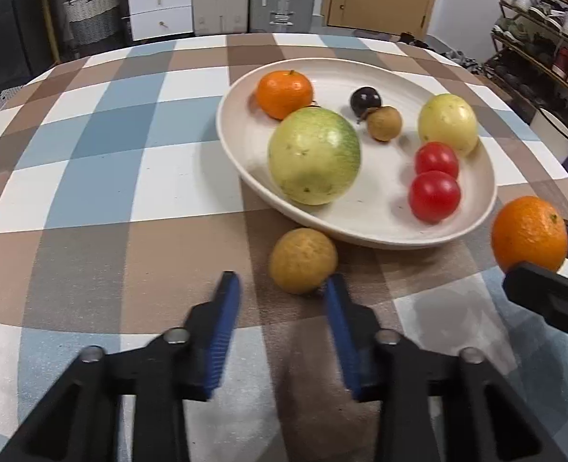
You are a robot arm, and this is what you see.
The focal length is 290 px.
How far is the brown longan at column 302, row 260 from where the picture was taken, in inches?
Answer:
5.4 in
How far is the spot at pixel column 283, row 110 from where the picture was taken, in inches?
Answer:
8.8 in
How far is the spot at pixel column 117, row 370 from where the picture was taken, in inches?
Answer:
2.7 in
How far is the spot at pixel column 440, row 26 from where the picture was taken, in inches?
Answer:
74.8 in
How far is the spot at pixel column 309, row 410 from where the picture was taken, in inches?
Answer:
4.8 in
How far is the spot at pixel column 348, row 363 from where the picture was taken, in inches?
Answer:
3.1 in
